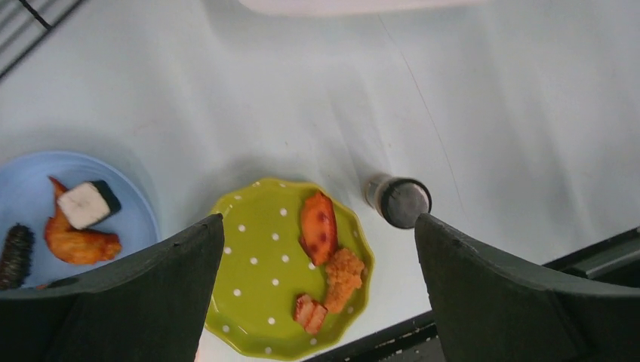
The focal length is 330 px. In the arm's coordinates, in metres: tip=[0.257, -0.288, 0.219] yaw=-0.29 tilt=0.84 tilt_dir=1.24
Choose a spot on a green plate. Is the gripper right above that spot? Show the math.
Green plate: pixel (267, 271)
Spot straight below the gripper: (313, 194)
Gap right in the picture ≈ -0.050 m
Gap up in the picture ≈ -0.085 m
Picture right, in the arm's axes = (cos(yaw), sin(yaw)) = (cos(-0.29), sin(-0.29)) = (0.958, -0.286)
Picture up, in the arm's axes = (-sin(yaw), cos(yaw)) = (0.286, 0.958)
Move = gap right · picture right + gap up · picture up = -0.050 · (0.958, -0.286) + (-0.085) · (0.286, 0.958) = (-0.072, -0.067) m
Target = tip + move = (0.257, -0.288) + (-0.072, -0.067) = (0.185, -0.355) m
Length of the move = √((-0.072)² + (-0.067)²) = 0.098 m
Lined up (within 0.02 m)? 0.098 ≥ 0.02, so no
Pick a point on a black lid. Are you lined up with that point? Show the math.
Black lid: pixel (405, 197)
Spot straight below the gripper: (313, 194)
Gap right in the picture ≈ 0.071 m
Gap up in the picture ≈ 0.002 m
Picture right, in the arm's axes = (cos(yaw), sin(yaw)) = (cos(-0.29), sin(-0.29)) = (0.958, -0.286)
Picture up, in the arm's axes = (-sin(yaw), cos(yaw)) = (0.286, 0.958)
Move = gap right · picture right + gap up · picture up = 0.071 · (0.958, -0.286) + 0.002 · (0.286, 0.958) = (0.069, -0.018) m
Target = tip + move = (0.257, -0.288) + (0.069, -0.018) = (0.326, -0.306) m
Length of the move = √(0.069² + (-0.018)²) = 0.071 m
Lined up (within 0.02 m)? 0.071 ≥ 0.02, so no
